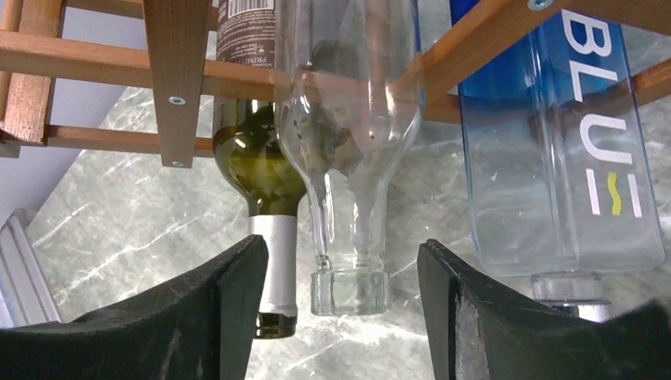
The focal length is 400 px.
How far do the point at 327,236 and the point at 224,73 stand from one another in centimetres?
9.3

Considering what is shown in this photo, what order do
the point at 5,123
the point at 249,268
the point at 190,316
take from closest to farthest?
the point at 190,316, the point at 249,268, the point at 5,123

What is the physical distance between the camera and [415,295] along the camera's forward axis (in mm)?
273

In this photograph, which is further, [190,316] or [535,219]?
[535,219]

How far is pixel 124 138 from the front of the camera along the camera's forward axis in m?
0.268

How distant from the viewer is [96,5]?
0.287 metres

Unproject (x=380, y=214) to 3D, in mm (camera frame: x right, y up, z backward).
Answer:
(17, -10, -154)

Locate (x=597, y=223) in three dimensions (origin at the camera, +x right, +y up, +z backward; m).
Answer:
(0.103, -0.013, -0.151)

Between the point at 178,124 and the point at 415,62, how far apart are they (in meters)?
0.129

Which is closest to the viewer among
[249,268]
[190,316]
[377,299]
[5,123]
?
[190,316]

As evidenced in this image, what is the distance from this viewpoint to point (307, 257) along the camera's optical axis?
318 mm

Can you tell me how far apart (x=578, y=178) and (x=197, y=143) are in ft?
0.747

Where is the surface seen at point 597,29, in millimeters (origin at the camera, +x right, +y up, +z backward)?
(119, 73, -174)

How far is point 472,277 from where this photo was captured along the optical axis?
0.323ft

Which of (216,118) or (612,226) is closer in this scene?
(612,226)

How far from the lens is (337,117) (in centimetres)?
14.2

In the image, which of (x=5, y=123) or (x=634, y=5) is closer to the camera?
(x=634, y=5)

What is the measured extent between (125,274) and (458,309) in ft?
1.324

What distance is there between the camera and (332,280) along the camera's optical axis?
14.6 cm

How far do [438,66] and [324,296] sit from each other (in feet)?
0.325

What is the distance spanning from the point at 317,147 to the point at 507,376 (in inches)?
4.06

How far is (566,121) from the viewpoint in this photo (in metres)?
0.158

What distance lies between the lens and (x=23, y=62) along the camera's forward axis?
17.2 cm
